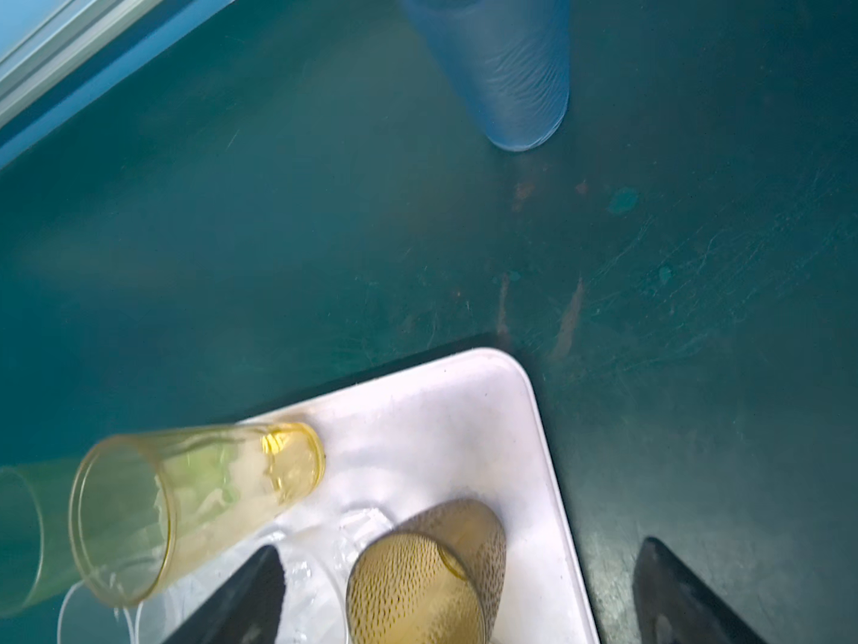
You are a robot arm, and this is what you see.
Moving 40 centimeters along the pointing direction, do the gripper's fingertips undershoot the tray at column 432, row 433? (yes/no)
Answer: No
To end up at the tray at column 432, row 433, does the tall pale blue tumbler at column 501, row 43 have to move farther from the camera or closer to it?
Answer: farther
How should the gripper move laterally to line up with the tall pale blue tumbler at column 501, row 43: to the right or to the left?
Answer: right
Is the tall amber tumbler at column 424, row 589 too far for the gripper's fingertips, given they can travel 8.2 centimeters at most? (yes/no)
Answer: Yes
